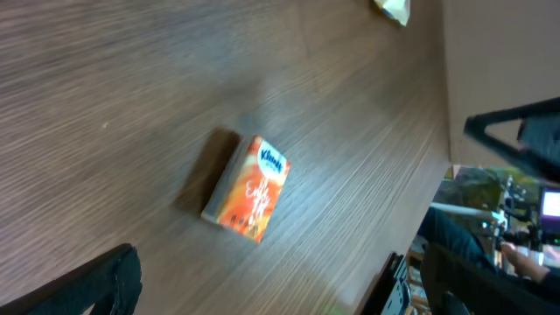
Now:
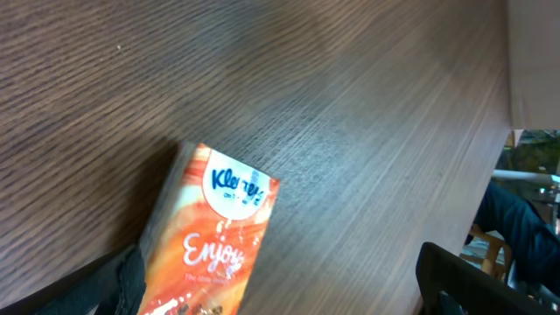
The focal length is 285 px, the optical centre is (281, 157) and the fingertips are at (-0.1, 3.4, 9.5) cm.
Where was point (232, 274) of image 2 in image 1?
[264, 209]
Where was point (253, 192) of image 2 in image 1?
[278, 165]
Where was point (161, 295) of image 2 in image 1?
[233, 210]
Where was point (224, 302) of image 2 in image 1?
[259, 223]
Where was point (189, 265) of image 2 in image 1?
[247, 197]
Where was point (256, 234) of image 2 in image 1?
[277, 191]
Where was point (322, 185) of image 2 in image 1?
[310, 177]
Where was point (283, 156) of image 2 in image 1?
[289, 153]
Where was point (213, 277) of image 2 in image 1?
[256, 207]
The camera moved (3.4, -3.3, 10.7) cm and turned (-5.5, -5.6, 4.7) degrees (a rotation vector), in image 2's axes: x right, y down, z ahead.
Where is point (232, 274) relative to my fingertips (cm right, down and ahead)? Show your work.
In image 1: (264, 209)
Lens distortion: small
With the camera's turn undone = (264, 209) rotated by (5.5, 5.6, -4.7) degrees = (295, 181)
Shift in y = 181 - 274 = -93 px
Pixels from centre = 181 - 157 = 24 px
Depth = (focal length * move down - pixels from centre * move ahead) / shift = (285 * (-3.3) - 24 * 10.7) / (-93) = (-940.5 - 256.8) / (-93) = -1197.3 / (-93) = 12.9 cm
Right of the camera = (x - centre x) * depth / focal length = (232 - 281) * 12.9 / 285 = -2.2 cm
Down from the camera = (y - centre y) * depth / focal length = (274 - 157) * 12.9 / 285 = 5.3 cm
From the fingertips = (right, down, depth) - fingertips = (-2.2, 5.3, 12.9) - (-0.1, 3.4, 9.5) = (-2.1, 1.9, 3.4) cm
Between the fingers? no
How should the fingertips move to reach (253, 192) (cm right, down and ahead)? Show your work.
In image 1: (278, 165)
Lens distortion: small
With the camera's turn undone = (278, 165) rotated by (5.5, 5.6, -4.7) degrees = (305, 137)
Shift in y = 137 - 192 = -55 px
Pixels from centre = 137 - 157 = -20 px
Depth = (focal length * move down - pixels from centre * move ahead) / shift = (285 * (-3.3) - (-20) * 10.7) / (-55) = (-940.5 - (-214)) / (-55) = -726.5 / (-55) = 13.2 cm
Right of the camera = (x - centre x) * depth / focal length = (253 - 281) * 13.2 / 285 = -1.3 cm
Down from the camera = (y - centre y) * depth / focal length = (192 - 157) * 13.2 / 285 = 1.6 cm
From the fingertips = (right, down, depth) - fingertips = (-1.3, 1.6, 13.2) - (-0.1, 3.4, 9.5) = (-1.2, -1.8, 3.7) cm
Between the fingers? no
